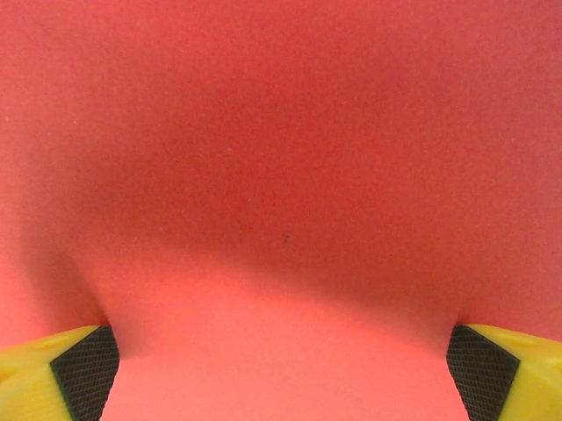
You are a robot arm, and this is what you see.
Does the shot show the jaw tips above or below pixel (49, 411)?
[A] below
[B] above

B

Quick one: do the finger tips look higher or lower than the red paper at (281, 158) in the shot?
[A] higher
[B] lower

B

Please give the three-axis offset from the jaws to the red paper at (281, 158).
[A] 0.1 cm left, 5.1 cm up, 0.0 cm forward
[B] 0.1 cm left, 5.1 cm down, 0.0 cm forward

A

